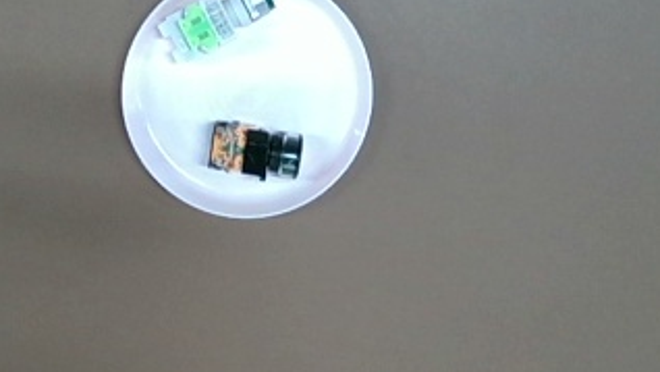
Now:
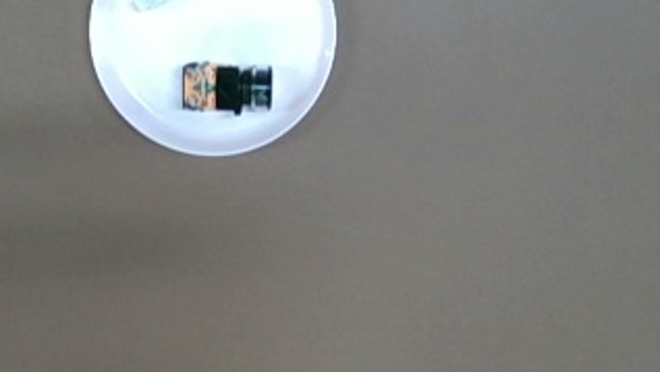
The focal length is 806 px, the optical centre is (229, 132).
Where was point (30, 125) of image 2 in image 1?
[47, 163]
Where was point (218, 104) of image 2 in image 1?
[245, 168]
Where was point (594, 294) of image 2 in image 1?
out of view
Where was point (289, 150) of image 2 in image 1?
[308, 219]
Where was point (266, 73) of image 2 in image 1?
[296, 142]
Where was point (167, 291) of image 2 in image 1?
[165, 346]
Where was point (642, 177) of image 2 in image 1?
[652, 286]
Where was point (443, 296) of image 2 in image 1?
out of view
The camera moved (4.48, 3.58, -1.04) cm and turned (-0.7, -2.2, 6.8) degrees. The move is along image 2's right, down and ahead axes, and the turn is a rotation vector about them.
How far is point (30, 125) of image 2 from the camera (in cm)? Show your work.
Same point in image 1: (47, 163)
Lens distortion: small
With the camera's turn undone = (47, 163) rotated by (0.7, 2.2, -6.8) degrees = (84, 172)
Shift in x = 84 - 30 = 54 px
Pixels from centre = 84 - 229 = -145 px
Depth = (focal length × move right - pixels from centre × move ahead) / shift = (806 × 4.48 - (-145) × (-1.04)) / 54 = (3610.88 - 150.8) / 54 = 3460.08 / 54 = 64.1 cm
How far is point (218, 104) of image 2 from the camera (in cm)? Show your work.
Same point in image 1: (245, 168)
Lens distortion: small
With the camera's turn undone = (245, 168) rotated by (0.7, 2.2, -6.8) degrees = (279, 154)
Shift in x = 279 - 218 = 61 px
Pixels from centre = 279 - 229 = 50 px
Depth = (focal length × move right - pixels from centre × move ahead) / shift = (806 × 4.48 - 50 × (-1.04)) / 61 = (3610.88 - (-52)) / 61 = 3662.88 / 61 = 60.0 cm
